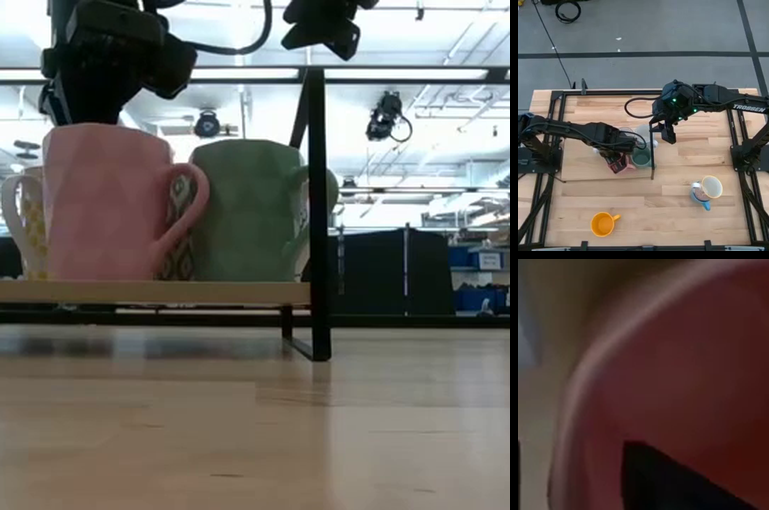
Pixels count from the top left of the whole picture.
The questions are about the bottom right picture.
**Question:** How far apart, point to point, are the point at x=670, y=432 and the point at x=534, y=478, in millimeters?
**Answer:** 58 millimeters

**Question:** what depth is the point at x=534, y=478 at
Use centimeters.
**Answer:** 20.5 centimeters

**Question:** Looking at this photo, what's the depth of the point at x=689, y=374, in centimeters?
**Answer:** 18.7 centimeters

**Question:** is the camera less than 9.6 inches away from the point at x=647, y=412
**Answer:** Yes

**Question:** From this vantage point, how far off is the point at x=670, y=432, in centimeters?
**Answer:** 19.0 centimeters

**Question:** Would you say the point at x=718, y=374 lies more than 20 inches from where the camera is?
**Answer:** No

